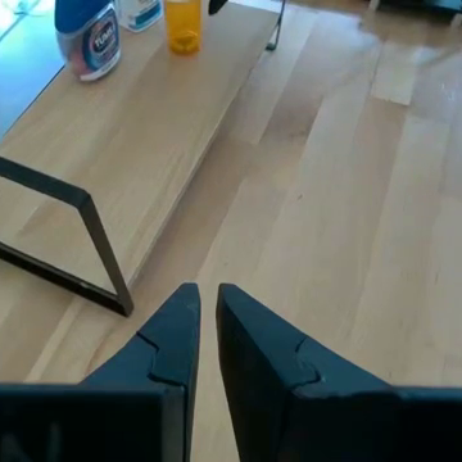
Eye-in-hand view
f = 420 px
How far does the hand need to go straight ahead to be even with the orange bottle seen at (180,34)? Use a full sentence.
The approach depth from the fingertips to the orange bottle seen at (180,34) is about 42.8cm.
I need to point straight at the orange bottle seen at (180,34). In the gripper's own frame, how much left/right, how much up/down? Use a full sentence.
To line the gripper up with the orange bottle seen at (180,34) in its own frame, it should move 0.1cm left and 11.0cm up.
